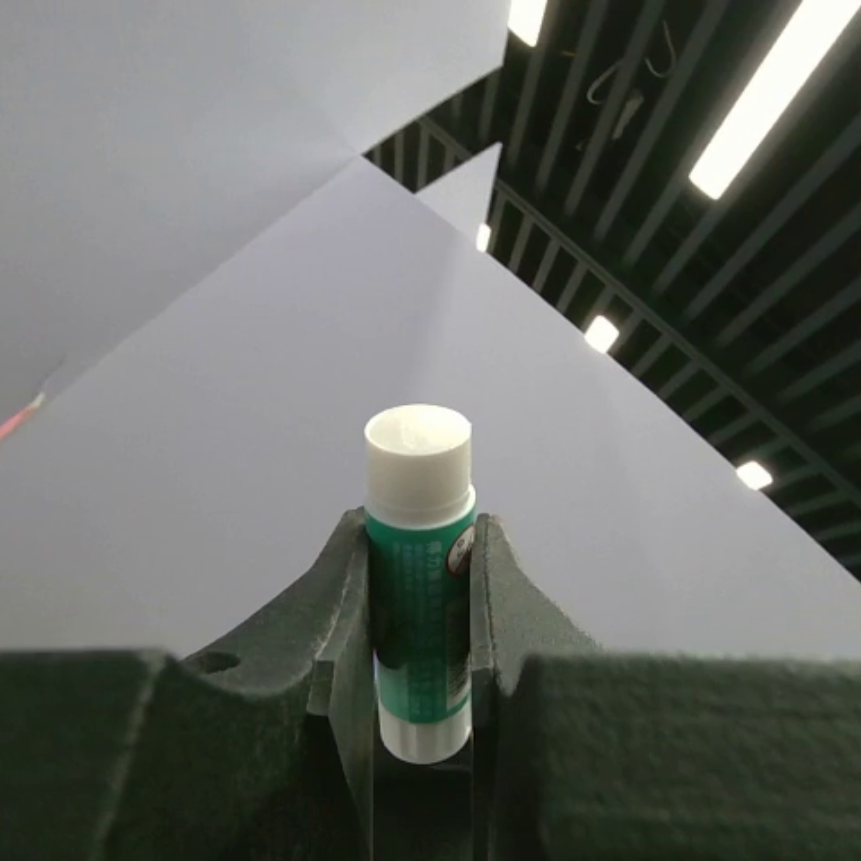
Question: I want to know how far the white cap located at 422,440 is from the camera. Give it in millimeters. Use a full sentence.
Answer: The white cap located at 422,440 is at a depth of 113 millimeters.

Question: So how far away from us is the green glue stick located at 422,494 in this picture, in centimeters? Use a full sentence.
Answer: Relative to the camera, the green glue stick located at 422,494 sits at a depth of 11.3 centimeters.

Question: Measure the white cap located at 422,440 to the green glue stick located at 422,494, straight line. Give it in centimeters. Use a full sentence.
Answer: Measured point to point, the white cap located at 422,440 and the green glue stick located at 422,494 are 0.9 centimeters apart.

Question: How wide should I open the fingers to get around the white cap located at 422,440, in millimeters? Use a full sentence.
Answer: Measured across, the white cap located at 422,440 comes to 16 millimeters.

